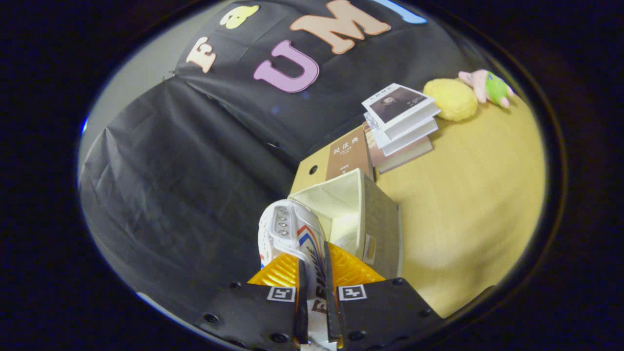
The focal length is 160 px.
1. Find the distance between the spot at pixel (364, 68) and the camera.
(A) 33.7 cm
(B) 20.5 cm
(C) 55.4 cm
(C)
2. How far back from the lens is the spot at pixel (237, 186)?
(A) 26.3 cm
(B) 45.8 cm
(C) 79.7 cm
(C)
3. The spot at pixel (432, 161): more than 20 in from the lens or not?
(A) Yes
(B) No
(B)
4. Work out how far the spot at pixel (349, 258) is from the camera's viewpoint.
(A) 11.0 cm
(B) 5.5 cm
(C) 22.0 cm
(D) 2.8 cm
(A)
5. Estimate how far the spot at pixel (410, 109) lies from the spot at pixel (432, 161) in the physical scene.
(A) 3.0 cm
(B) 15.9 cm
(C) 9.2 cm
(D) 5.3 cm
(B)
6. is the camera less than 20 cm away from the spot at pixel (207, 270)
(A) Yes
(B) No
(B)
